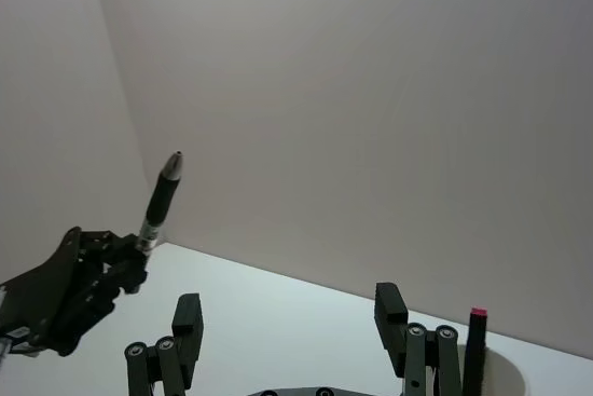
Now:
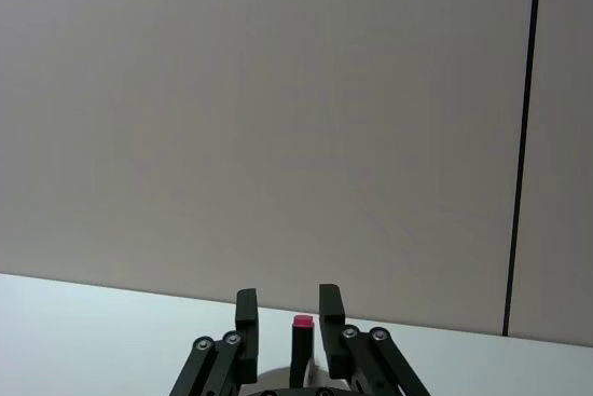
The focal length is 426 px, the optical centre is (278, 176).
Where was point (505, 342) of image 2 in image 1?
out of view
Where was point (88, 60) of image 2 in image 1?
[317, 114]
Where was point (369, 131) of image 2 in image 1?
[544, 177]
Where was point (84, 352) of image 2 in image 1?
[293, 328]
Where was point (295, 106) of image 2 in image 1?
[479, 153]
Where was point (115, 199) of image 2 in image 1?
[323, 216]
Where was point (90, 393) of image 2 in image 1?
[299, 356]
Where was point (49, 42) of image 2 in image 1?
[290, 100]
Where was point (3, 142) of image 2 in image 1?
[248, 168]
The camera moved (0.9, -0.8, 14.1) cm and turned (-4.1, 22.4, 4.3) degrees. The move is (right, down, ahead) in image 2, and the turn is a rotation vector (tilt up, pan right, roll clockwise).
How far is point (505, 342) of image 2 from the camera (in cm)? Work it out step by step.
Same point in image 1: out of view, so can't triangulate
Depth ≈ 40.8 cm
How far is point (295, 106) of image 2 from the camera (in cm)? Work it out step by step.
Same point in image 1: (479, 153)
Lens distortion: small
With the camera's turn undone = (479, 153) rotated by (4.1, -22.4, -4.3) degrees = (297, 118)
Disparity in y = 118 − 106 = 12 px
Pixels from centre = 118 − 176 = -58 px
Depth = (focal length × move down − pixels from centre × move ahead) / disparity = (426 × (-0.8) − (-58) × 14.1) / 12 = (-340.8 − (-817.8)) / 12 = 477 / 12 = 39.8 cm
